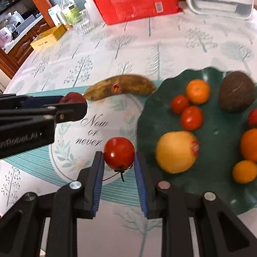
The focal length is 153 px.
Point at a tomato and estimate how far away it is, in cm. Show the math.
Pixel: (119, 152)
Edges: (111, 169), (127, 139)
Size in pixels = sqrt((127 - 111)^2 + (169 - 139)^2) = 34 px
Real size: about 2.8 cm
Distance from the camera = focal length * real size / size in pixels = 153 * 2.8 / 34 = 12.6 cm
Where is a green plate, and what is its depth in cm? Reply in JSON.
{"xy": [218, 183], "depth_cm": 15.7}
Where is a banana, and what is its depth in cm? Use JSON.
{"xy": [120, 87], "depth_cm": 28.4}
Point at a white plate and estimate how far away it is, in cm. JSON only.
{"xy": [67, 156], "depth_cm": 26.9}
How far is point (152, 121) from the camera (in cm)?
23.1
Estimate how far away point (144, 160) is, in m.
0.105
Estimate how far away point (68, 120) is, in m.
0.140
